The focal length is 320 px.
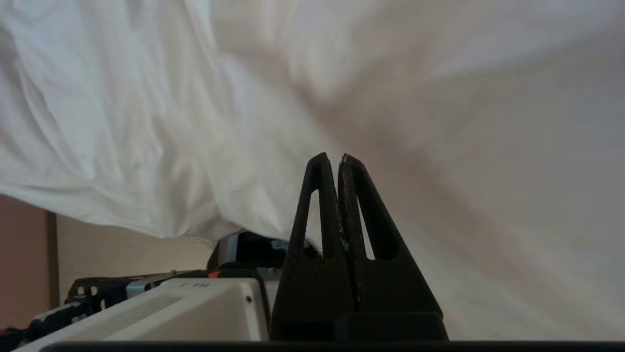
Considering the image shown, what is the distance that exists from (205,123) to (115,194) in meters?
0.246

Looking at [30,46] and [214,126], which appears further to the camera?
[30,46]

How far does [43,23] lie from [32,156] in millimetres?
190

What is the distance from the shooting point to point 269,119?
0.304 meters

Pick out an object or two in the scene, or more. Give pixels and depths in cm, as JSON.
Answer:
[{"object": "hanging duvet", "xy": [147, 121], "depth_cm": 39.7}]

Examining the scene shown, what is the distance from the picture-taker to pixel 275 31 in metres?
0.287

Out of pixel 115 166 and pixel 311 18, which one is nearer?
pixel 311 18

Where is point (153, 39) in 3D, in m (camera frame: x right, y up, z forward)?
(-0.176, 0.151, 0.345)

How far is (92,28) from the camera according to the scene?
0.393 metres

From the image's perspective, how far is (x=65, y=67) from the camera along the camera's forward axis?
43.3 cm

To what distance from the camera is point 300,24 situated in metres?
0.270

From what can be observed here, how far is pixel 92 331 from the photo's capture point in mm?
341

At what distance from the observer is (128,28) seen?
1.196 feet

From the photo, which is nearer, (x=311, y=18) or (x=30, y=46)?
(x=311, y=18)

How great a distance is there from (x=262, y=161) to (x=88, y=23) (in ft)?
0.968

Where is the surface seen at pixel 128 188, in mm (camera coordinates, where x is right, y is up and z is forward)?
(-268, -16, 458)

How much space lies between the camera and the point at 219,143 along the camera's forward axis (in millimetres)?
348
